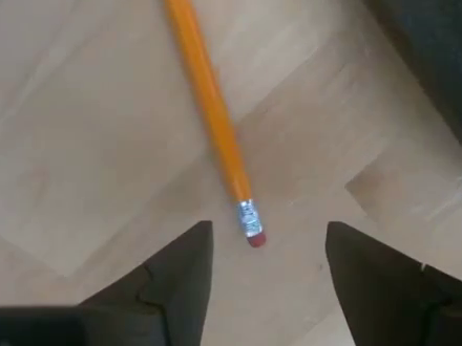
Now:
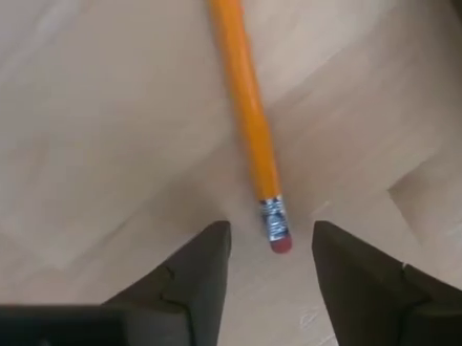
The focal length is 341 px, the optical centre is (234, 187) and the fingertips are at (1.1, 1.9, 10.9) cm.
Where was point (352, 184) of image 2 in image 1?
[313, 184]
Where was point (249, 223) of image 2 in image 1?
[228, 224]
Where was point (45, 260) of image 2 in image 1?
[55, 270]
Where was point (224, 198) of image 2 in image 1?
[205, 206]
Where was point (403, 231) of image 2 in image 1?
[362, 218]
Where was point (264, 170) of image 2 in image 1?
[236, 177]
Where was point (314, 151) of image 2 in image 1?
[278, 160]
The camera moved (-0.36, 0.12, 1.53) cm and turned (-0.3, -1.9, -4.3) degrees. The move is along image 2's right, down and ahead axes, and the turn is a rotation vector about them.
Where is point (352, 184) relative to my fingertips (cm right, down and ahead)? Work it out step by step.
In image 1: (313, 184)
Lens distortion: small
With the camera's turn undone = (313, 184) rotated by (0.3, 1.9, 4.3) degrees = (325, 189)
Shift in x = 325 - 352 = -27 px
Pixels from centre = 325 - 234 = 91 px
Depth = (focal length * move right - pixels from centre * move ahead) / shift = (341 * (-0.36) - 91 * 1.53) / (-27) = (-122.76 - 139.23) / (-27) = -261.99 / (-27) = 9.7 cm
Right of the camera = (x - centre x) * depth / focal length = (352 - 234) * 9.7 / 341 = 3.4 cm
Down from the camera = (y - centre y) * depth / focal length = (184 - 187) * 9.7 / 341 = -0.1 cm
Offset = (right, down, depth) - fingertips = (3.4, -0.1, 9.7) - (1.1, 1.9, 10.9) = (2.3, -2.0, -1.2) cm
Would closing now pinch that exact spot? no
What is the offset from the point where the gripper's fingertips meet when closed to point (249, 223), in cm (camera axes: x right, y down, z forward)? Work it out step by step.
In image 1: (228, 224)
Lens distortion: small, but the point shifts too little to triangulate reliably
Depth by eye ≈ 9.6 cm
Right of the camera = (x - centre x) * depth / focal length = (249 - 234) * 9.6 / 341 = 0.4 cm
Down from the camera = (y - centre y) * depth / focal length = (223 - 187) * 9.6 / 341 = 1.0 cm
Offset = (right, down, depth) - fingertips = (0.4, 1.0, 9.6) - (1.1, 1.9, 10.9) = (-0.7, -0.9, -1.3) cm
Would closing now pinch that exact spot? maybe
